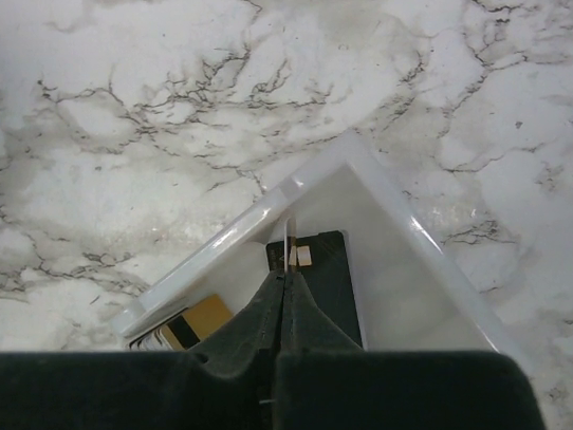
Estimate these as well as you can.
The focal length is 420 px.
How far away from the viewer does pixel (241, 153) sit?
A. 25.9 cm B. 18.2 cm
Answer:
A. 25.9 cm
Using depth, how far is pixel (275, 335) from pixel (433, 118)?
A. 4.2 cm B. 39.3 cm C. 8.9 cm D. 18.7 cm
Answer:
D. 18.7 cm
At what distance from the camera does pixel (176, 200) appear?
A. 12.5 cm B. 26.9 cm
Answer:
B. 26.9 cm
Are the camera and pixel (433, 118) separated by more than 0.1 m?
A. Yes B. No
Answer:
A. Yes
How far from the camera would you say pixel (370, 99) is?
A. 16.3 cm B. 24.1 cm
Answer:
B. 24.1 cm
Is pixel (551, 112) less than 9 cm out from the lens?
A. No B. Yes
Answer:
A. No
